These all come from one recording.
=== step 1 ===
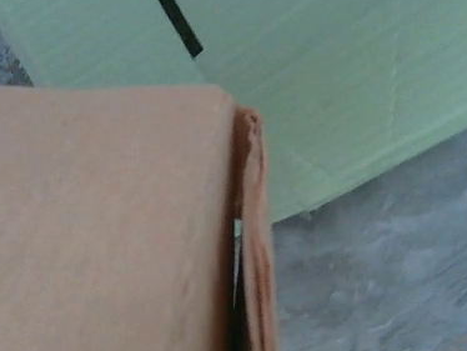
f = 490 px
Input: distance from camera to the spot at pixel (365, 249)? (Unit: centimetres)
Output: roughly 15.2 cm
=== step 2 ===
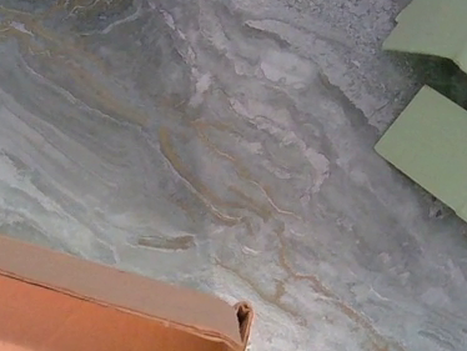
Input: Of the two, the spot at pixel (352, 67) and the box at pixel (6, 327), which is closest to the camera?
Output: the box at pixel (6, 327)
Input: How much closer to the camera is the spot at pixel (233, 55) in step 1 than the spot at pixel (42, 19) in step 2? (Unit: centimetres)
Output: 8.5 cm
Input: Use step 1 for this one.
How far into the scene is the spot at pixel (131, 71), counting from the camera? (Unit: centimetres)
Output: roughly 13.8 cm
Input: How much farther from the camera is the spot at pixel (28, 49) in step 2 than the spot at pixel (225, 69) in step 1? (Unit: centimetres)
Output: 8.2 cm
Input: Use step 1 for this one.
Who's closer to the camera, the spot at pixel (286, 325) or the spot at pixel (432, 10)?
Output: the spot at pixel (432, 10)
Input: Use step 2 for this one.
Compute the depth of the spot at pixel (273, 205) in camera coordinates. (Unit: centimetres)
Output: roughly 21.2 cm
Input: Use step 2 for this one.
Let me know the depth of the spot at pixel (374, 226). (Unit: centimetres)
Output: roughly 21.3 cm
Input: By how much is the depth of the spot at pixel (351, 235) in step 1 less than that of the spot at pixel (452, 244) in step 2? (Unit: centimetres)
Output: 6.0 cm
